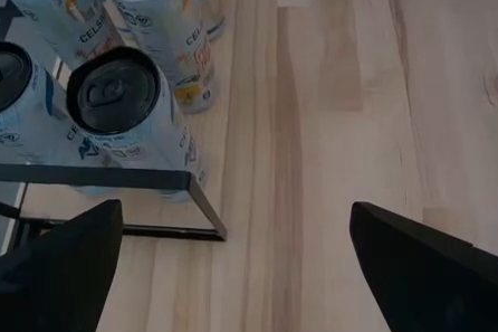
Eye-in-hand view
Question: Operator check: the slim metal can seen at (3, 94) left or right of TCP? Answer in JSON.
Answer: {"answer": "left"}

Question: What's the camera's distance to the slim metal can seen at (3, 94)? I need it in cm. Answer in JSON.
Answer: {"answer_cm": 20.7}

